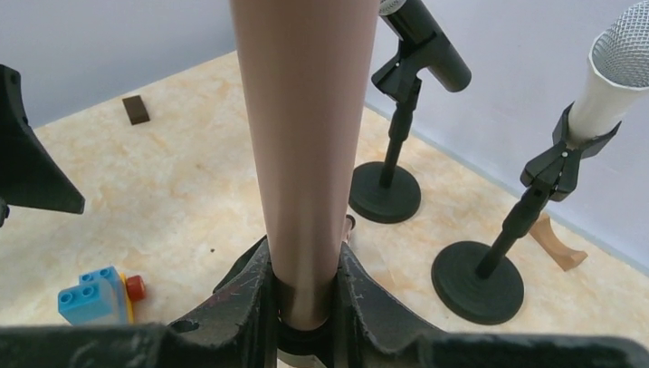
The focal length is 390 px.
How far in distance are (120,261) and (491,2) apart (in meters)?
0.58

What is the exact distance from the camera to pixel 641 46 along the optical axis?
8.97 inches

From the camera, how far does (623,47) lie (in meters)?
0.23

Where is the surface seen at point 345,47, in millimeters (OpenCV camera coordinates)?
(3, -21, 61)

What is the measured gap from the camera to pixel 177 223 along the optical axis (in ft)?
1.67

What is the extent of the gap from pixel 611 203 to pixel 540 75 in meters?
0.20

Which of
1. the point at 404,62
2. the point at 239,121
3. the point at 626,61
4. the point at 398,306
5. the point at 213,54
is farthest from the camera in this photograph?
the point at 213,54

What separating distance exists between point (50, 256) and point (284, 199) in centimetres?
50.2

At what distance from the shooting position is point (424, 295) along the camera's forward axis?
0.47 metres

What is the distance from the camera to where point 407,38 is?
1.248 ft

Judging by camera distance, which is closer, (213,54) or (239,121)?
(239,121)

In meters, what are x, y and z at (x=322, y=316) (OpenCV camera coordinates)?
(-0.001, 0.041, 0.119)

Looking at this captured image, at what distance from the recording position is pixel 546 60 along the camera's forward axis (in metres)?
0.51

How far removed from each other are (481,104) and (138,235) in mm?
523

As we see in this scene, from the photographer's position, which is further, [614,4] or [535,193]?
[614,4]

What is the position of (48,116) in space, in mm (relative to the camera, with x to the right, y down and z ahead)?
(-479, -117, 671)

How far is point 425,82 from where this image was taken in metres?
0.65

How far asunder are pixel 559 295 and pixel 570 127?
261mm

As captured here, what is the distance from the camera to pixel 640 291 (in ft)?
1.61

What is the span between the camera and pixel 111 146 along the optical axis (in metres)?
0.60

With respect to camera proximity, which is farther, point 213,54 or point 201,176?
point 213,54

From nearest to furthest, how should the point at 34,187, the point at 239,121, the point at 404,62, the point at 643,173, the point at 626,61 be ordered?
the point at 626,61 → the point at 34,187 → the point at 404,62 → the point at 643,173 → the point at 239,121

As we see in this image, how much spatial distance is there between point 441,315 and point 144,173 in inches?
17.52
